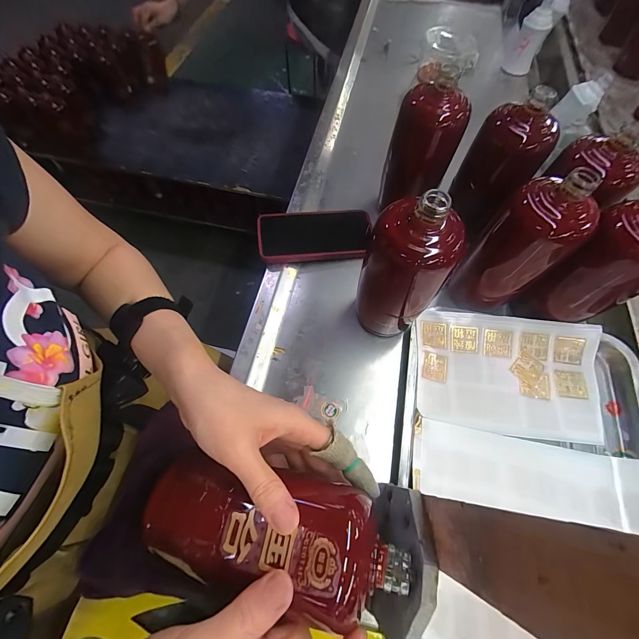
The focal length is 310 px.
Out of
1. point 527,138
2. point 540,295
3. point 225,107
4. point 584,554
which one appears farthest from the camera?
point 225,107

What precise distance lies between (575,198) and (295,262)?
12.29 inches

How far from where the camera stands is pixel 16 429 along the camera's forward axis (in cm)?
18.6

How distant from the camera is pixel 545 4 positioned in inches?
25.68

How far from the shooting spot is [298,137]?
1119mm

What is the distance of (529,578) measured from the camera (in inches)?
4.77

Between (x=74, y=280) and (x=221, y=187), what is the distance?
2.876ft

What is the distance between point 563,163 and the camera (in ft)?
1.175

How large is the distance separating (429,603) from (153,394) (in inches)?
13.45

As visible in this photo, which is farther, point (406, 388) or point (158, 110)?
point (158, 110)

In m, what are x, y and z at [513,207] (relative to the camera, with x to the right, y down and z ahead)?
(0.202, -0.117, 0.324)

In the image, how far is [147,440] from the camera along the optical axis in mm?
305

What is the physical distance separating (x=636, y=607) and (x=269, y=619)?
16.7cm

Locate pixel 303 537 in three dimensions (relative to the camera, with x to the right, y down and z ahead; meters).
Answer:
(-0.010, 0.135, 0.192)

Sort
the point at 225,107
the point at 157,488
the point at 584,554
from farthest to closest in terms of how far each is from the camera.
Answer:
1. the point at 225,107
2. the point at 157,488
3. the point at 584,554

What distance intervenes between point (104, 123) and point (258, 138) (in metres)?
0.621

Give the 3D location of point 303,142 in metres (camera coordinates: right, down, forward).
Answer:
(-0.056, -0.628, 1.099)

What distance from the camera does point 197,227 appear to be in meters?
1.280

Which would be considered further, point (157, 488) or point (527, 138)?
point (527, 138)

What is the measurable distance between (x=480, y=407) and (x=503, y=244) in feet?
0.622

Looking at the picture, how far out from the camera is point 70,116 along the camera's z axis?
3.665 ft

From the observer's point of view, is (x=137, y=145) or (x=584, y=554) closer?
(x=584, y=554)

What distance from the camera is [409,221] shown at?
0.898 feet
